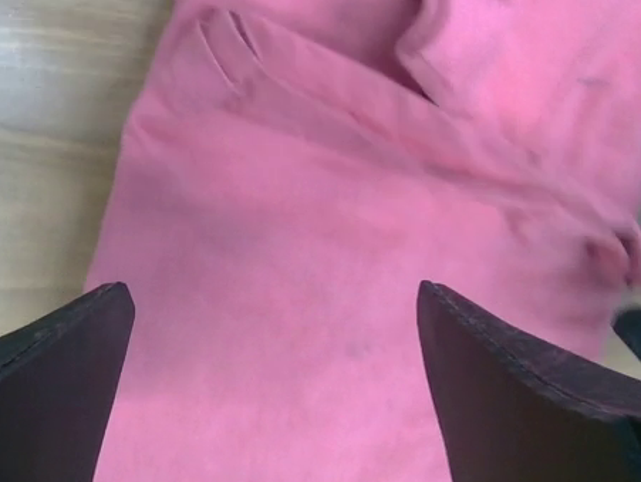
Let me know the depth of the surface at (437, 90). Use a full sentence.
The camera sees the surface at (437, 90) at a depth of 18.0 cm.
Depth ordering question: the surface at (583, 405) in front of the surface at (105, 165) relative to the camera? (yes/no)
Yes
How far is the surface at (2, 441) from me, looking through this camera? Tell me briefly.
The depth of the surface at (2, 441) is 8.4 cm.
How far is the surface at (307, 236) from where the picture was taken? Use a full sentence.
Judging by eye, the surface at (307, 236) is 21.4 cm from the camera.
Please determine how far apart the surface at (149, 140) and the surface at (20, 265) are. Use a full sentence.
The distance separating the surface at (149, 140) and the surface at (20, 265) is roughly 6.7 cm.
Say whether the surface at (149, 140) is located less than 9 cm from the camera that shot this. (yes/no)
No
What is the depth value of the surface at (20, 265)? Use a full sentence.
The image puts the surface at (20, 265) at a depth of 19.5 cm.
